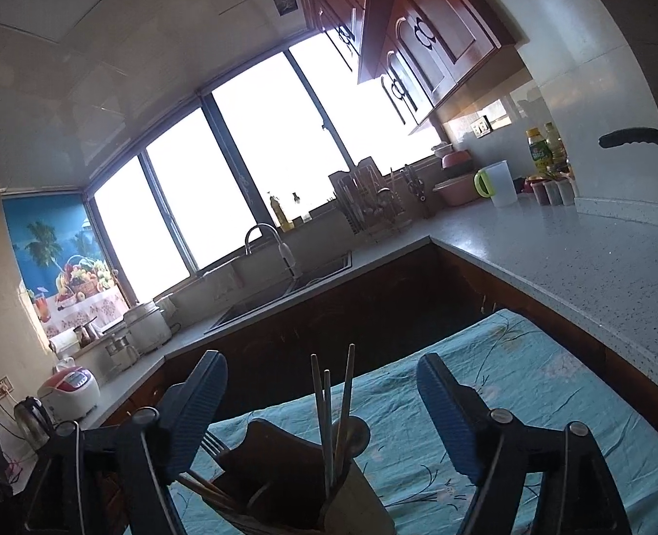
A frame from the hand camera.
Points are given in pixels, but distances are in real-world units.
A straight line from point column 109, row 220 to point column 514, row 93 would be 2.76 meters long.
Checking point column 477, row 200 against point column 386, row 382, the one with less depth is point column 386, row 382.
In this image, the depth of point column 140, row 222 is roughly 1.96 meters.
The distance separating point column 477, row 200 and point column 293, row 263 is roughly 1.01 meters.
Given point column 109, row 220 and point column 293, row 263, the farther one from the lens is point column 109, row 220.
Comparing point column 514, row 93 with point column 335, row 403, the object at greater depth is point column 514, row 93.
